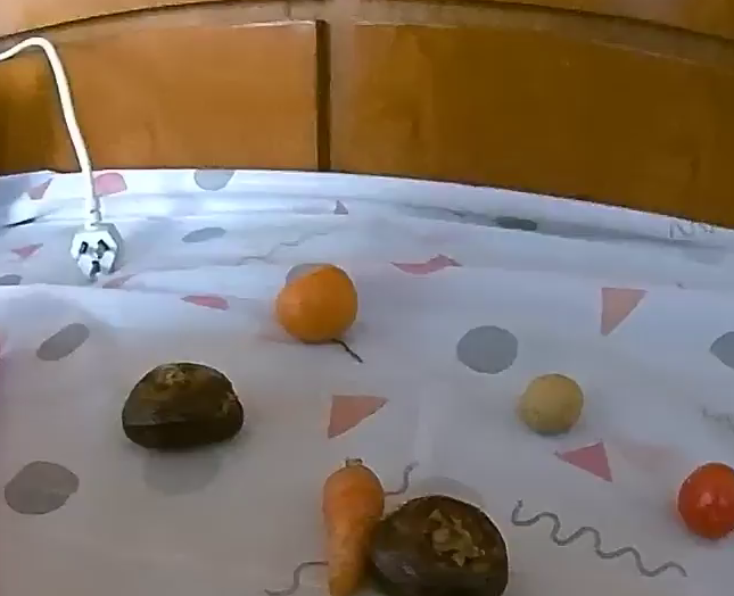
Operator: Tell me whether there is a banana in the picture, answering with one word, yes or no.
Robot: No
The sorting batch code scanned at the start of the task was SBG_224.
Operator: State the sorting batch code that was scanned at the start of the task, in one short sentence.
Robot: The sorting batch code was SBG_224.
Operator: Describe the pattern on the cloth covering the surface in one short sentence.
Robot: The pale cloth is printed with grey ovals, pinkish-red triangles and squiggly lines.
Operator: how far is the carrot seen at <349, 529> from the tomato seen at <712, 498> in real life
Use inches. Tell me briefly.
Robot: Best guess: 5.1 inches.
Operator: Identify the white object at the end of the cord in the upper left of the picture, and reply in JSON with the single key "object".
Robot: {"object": "power plug"}
